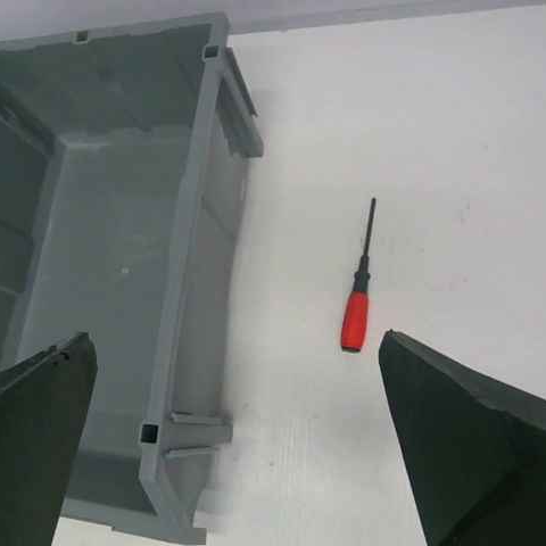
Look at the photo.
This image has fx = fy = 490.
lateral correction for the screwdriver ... right
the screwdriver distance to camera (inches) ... 18.8
